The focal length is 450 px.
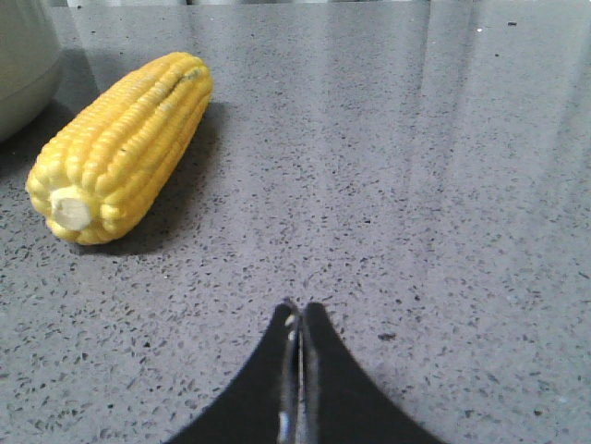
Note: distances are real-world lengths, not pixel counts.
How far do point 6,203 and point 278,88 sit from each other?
0.638 feet

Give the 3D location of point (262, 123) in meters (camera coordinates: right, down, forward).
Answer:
(-0.024, -0.058, 0.295)

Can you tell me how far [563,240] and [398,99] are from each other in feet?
0.52

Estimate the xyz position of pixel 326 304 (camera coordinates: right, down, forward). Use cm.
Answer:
(1.0, 3.5, 17.2)

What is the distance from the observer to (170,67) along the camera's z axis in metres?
0.26

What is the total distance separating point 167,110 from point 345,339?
139 millimetres

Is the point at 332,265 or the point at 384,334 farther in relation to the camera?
the point at 332,265

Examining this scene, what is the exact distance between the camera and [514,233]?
20.4 cm

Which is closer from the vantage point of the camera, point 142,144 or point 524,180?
point 142,144

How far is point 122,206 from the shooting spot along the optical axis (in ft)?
0.59

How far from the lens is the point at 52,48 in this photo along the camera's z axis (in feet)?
0.90

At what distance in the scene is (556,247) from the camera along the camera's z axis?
0.642 ft

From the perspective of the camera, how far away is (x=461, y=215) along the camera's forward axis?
21.5 centimetres

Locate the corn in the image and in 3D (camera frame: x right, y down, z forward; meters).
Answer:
[121, 149], at (-0.072, -0.026, 0.185)

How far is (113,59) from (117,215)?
0.27m

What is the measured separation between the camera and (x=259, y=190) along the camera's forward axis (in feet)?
0.77

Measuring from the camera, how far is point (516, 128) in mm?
282

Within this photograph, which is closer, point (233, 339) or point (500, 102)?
point (233, 339)
